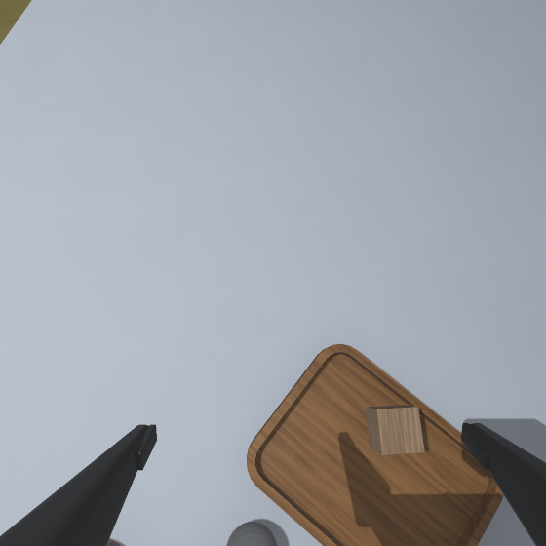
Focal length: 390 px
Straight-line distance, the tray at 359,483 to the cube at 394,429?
66 millimetres.
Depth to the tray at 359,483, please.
359 millimetres.
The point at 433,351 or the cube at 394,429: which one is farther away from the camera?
The point at 433,351.
